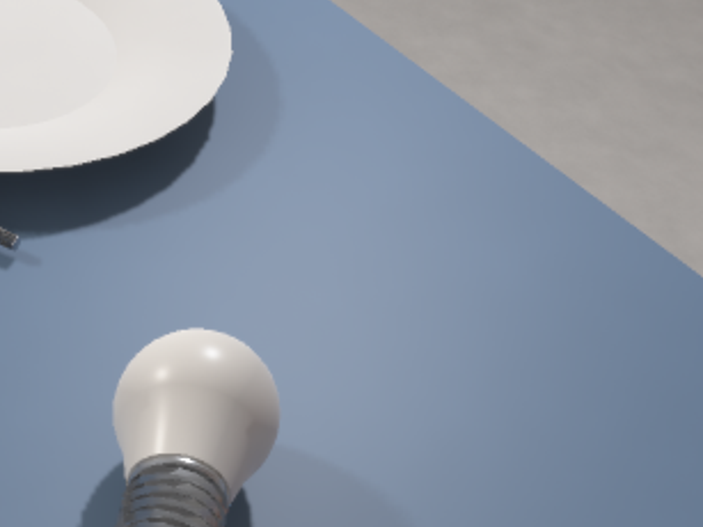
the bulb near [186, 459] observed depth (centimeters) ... 36.3
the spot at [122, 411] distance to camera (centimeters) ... 38.1
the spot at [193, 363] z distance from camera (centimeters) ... 37.7
